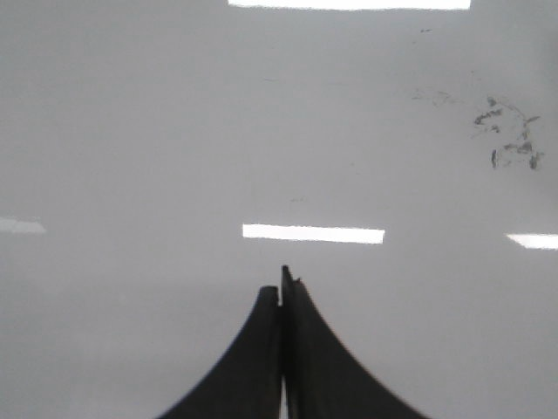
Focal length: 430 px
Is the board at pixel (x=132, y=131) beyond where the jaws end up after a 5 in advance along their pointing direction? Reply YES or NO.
YES.
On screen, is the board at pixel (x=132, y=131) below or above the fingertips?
The board at pixel (x=132, y=131) appears above the fingertips in the image.
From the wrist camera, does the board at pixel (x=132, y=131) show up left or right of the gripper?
Going by the photo, left.
